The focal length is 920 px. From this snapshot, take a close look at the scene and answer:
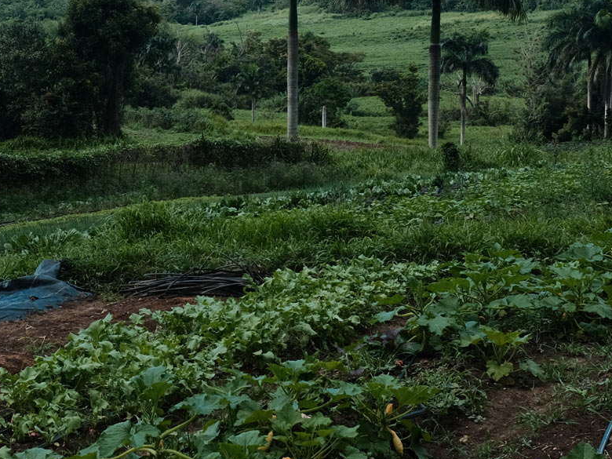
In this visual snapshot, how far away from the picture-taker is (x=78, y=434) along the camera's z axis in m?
4.26

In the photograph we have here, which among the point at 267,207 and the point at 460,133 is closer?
the point at 267,207

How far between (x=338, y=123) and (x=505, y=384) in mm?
40679

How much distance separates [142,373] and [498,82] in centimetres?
5577

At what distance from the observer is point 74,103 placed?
1119 inches

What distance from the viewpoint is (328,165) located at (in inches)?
928

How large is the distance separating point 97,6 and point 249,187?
10591 millimetres

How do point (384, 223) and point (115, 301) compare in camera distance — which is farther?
point (384, 223)

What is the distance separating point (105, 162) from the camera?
1998cm

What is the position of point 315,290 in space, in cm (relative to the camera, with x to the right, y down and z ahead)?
(5, 43, 665)

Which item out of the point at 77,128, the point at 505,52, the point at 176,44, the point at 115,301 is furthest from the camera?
the point at 505,52

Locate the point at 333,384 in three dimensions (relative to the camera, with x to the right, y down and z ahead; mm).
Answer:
(119, 759, 4660)

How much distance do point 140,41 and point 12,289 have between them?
72.6 feet

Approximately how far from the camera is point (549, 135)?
145ft

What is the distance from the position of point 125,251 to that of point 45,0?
167ft

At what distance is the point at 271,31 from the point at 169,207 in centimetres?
5275

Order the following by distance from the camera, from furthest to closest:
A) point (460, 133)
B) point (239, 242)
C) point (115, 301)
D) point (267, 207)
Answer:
point (460, 133) → point (267, 207) → point (239, 242) → point (115, 301)

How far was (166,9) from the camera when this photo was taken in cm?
7036

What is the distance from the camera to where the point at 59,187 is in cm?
1888

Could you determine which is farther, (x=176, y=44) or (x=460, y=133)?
(x=176, y=44)

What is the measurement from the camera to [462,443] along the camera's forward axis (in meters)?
4.35

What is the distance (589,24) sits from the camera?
141 feet

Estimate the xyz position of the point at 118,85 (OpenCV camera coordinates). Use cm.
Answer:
(-612, -474, 2960)
